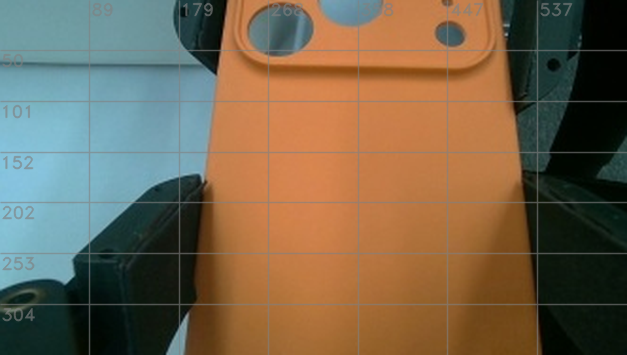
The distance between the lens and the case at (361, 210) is 86 mm.
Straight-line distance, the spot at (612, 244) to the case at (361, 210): 43 mm.
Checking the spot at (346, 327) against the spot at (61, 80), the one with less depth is the spot at (346, 327).
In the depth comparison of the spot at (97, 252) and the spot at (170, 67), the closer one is the spot at (97, 252).
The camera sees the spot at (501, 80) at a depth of 94 mm.
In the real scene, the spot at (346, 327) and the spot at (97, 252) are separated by 46 mm, point to point.
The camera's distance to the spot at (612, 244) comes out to 62 mm.
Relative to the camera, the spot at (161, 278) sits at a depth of 70 mm.
